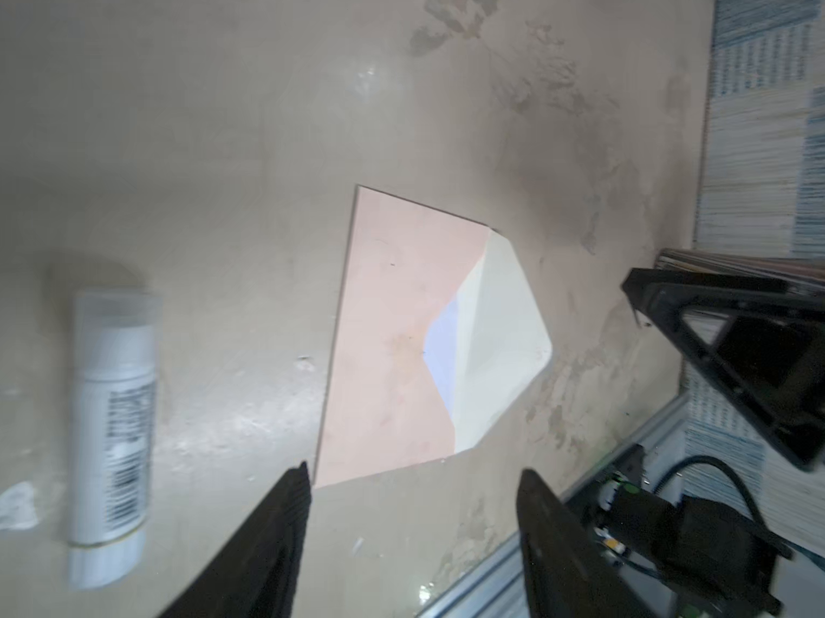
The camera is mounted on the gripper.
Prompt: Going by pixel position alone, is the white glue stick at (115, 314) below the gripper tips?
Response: no

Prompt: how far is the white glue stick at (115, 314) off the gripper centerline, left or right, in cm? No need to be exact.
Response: 11 centimetres to the left

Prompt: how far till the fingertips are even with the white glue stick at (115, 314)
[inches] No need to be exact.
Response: 2 inches

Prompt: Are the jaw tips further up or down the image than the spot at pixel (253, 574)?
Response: up

